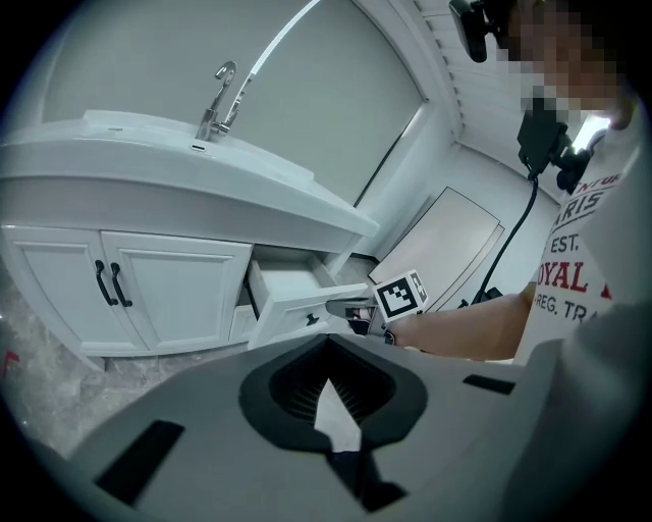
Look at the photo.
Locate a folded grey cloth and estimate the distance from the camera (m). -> no folded grey cloth in this image
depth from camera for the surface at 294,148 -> 1.28 metres
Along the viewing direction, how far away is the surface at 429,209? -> 1.94 metres
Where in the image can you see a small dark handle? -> 312,318
